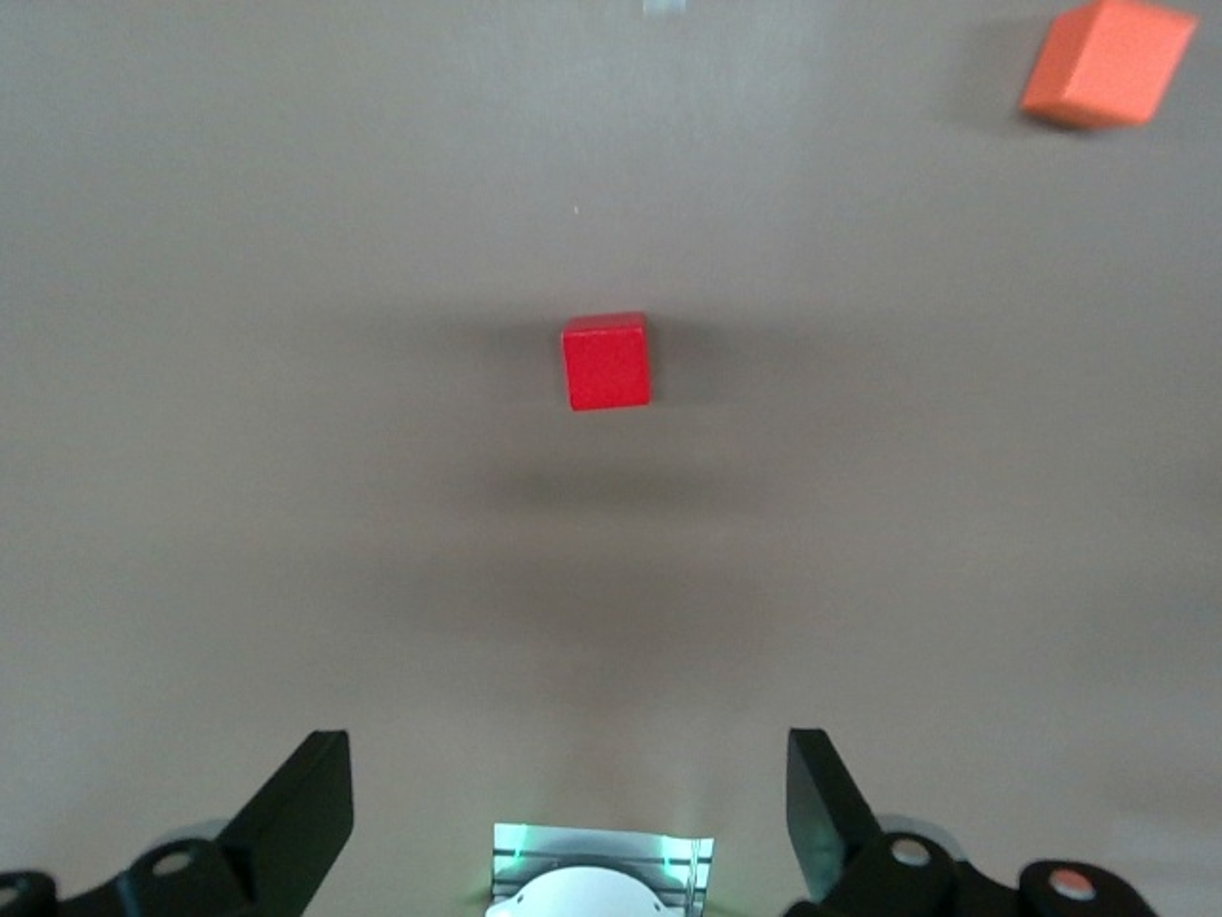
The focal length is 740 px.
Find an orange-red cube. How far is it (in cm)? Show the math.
Location: (1108, 62)
Edges: (1045, 40), (1167, 89)
Size in the image = √((1167 - 1045)² + (89 - 40)²) = 131 px
Physical size ≈ 6.9 cm
Depth = focal length × physical size / size in the image = 740 × 6.9 / 131 = 39.0 cm
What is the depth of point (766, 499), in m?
0.527
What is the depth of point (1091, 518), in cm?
52.7
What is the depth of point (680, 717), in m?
0.601
